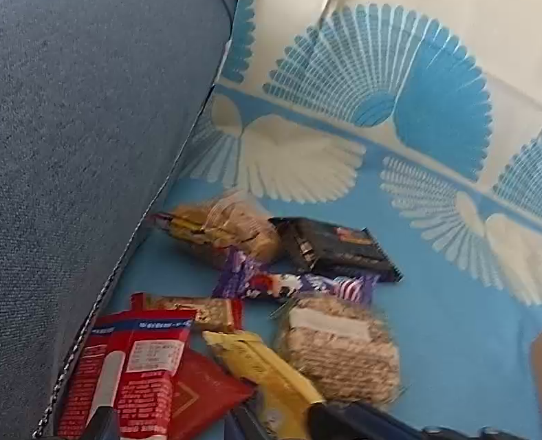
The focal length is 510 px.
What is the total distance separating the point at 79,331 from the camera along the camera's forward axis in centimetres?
22.1

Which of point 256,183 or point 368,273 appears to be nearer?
point 368,273

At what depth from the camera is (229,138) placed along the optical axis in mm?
530

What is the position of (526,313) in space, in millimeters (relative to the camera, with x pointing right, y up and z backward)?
(261, -82, -465)

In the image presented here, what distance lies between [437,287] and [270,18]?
0.32 metres

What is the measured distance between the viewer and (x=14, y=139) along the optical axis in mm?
144

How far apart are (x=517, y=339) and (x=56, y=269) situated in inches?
16.16

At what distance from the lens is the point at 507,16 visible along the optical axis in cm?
53.7

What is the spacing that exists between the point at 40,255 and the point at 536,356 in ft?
1.36

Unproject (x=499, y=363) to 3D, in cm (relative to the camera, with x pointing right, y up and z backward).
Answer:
(19.6, -11.1, -38.8)

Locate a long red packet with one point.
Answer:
(128, 408)

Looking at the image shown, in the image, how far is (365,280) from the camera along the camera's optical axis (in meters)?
0.37

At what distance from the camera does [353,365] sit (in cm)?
28.8

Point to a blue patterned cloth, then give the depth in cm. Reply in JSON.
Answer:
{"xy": [465, 332], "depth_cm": 40.4}

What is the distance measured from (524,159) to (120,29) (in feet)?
1.69

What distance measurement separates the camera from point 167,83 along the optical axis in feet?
0.96

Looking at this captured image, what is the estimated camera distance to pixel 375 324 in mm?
327

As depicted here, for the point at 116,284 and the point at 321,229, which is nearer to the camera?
the point at 116,284

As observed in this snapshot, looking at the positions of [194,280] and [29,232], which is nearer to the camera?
[29,232]
